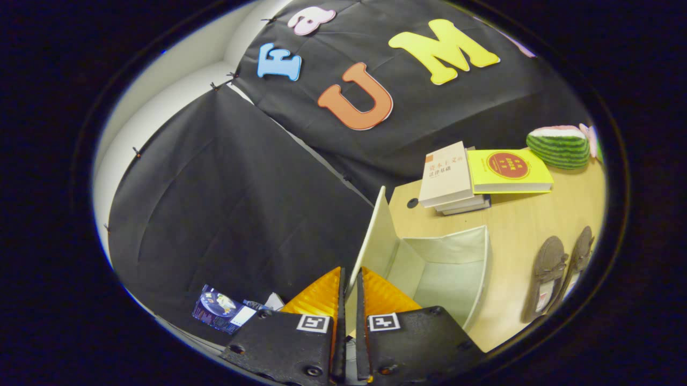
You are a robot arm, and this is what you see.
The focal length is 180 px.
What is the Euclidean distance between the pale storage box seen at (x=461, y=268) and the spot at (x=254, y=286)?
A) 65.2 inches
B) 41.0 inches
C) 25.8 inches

B)

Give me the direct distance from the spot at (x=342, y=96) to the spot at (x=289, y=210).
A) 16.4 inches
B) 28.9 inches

B)

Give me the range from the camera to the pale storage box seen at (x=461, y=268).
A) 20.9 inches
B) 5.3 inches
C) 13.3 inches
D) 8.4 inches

C)

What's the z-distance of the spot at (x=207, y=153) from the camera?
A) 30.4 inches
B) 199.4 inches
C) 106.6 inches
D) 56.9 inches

A)

